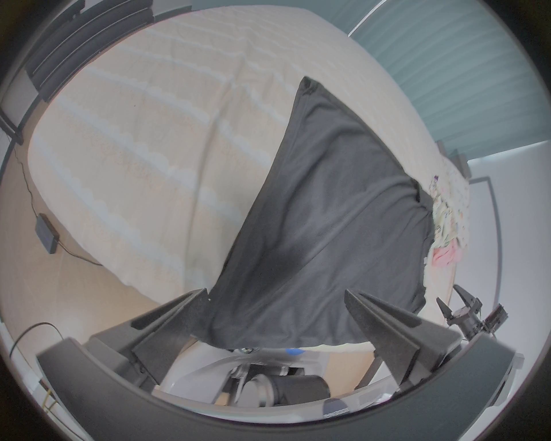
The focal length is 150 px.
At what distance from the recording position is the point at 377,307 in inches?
2.37

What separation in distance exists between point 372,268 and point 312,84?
1.136ft

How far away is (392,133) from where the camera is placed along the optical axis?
339 mm

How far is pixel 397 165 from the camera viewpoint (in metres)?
0.305

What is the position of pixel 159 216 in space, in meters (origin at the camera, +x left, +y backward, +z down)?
(0.114, -0.125, -0.004)

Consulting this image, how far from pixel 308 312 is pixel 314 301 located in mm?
16

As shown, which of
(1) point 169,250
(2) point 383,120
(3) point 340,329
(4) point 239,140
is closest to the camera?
(1) point 169,250

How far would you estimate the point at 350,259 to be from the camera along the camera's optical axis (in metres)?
0.204

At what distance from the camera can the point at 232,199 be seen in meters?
0.155

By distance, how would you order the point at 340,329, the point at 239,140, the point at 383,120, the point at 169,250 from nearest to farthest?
the point at 169,250, the point at 239,140, the point at 340,329, the point at 383,120

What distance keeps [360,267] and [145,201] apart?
0.297 meters

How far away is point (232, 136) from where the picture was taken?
0.158 m

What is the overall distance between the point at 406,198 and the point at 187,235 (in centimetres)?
47.2

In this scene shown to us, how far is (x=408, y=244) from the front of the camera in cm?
29.8

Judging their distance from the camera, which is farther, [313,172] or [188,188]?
[313,172]

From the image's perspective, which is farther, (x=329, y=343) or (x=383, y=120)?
(x=383, y=120)

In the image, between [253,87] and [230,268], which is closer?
[230,268]

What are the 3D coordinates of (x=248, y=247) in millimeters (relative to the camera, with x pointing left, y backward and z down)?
(28, -151, 28)

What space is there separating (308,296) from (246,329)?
0.278 feet

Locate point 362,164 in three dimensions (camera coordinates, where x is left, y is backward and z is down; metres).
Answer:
(-0.158, -0.238, -0.101)

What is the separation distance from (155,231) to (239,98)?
0.638ft

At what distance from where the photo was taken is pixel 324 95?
8.56 inches

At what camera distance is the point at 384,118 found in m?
0.332
